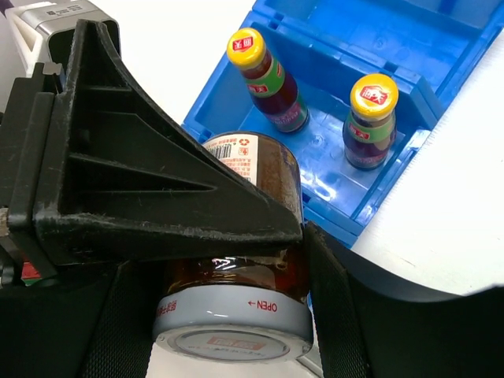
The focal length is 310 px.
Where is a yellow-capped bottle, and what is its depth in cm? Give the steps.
Position in the image: (272, 87)
Endpoints: (249, 90), (284, 70)
Apparent size = √((284 - 249)² + (90 - 70)²) = 40 px
True size ≈ 4.0 cm
Depth = focal length × true size / apparent size = 310 × 4.0 / 40 = 31.0 cm
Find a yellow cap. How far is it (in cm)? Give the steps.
Position in the image: (246, 45)
Endpoints: (232, 63), (260, 35)
Apparent size = √((260 - 232)² + (63 - 35)²) = 40 px
True size ≈ 3.2 cm
Depth = focal length × true size / apparent size = 310 × 3.2 / 40 = 24.8 cm
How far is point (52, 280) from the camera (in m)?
0.078
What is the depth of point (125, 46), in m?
0.548
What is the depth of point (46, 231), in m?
0.073
